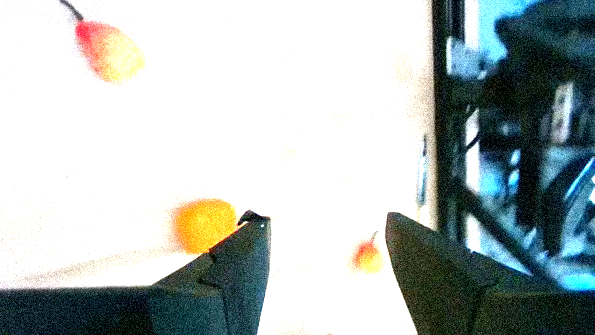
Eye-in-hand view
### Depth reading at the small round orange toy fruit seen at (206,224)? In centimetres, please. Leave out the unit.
20.3

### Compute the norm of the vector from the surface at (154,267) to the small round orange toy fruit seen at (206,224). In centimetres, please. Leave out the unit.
5.0

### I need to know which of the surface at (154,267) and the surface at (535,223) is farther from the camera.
surface at (535,223)

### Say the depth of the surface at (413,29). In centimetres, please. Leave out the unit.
42.1

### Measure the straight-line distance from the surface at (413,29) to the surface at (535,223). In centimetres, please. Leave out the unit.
57.1

